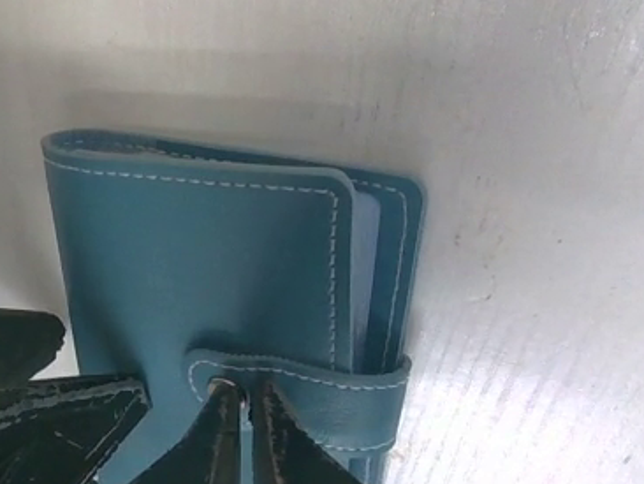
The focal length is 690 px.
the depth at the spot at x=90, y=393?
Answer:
Somewhere near 14.2 centimeters.
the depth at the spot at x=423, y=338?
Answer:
Somewhere near 15.3 centimeters.
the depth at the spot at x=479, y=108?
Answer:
Somewhere near 13.0 centimeters.
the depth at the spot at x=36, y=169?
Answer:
Somewhere near 16.3 centimeters.
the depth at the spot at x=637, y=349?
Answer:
Somewhere near 14.0 centimeters.
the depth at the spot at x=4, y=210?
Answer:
Somewhere near 17.0 centimeters.
